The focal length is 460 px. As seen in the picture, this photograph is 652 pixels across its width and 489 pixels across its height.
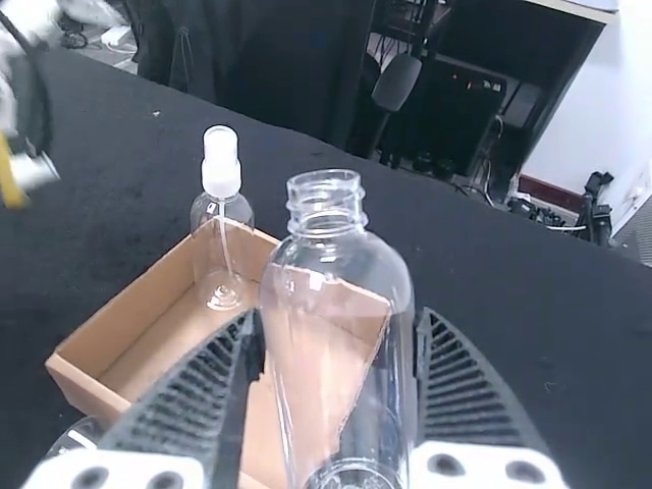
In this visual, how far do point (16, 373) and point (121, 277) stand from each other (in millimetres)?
86

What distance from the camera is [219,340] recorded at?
4.53 inches

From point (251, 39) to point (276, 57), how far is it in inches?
1.88

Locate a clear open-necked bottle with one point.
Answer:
(330,305)

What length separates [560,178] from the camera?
1.667 m

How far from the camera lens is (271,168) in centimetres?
44.1

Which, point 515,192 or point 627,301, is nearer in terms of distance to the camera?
point 627,301

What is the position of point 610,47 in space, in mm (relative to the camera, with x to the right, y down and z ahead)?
(876, -576, 1387)

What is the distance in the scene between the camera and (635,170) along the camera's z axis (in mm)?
1380

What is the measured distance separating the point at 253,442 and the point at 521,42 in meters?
1.461

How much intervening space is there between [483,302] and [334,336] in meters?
0.284

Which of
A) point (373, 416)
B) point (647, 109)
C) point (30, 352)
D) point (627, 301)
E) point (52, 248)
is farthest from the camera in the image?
point (647, 109)

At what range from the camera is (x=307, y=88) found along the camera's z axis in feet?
2.525

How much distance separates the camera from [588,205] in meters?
1.403

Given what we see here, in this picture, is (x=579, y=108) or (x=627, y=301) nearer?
(x=627, y=301)

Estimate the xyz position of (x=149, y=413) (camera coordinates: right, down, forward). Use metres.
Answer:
(-0.033, 0.034, 0.091)

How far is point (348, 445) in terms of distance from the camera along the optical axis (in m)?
0.125

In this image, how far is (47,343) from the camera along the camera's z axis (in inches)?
11.59
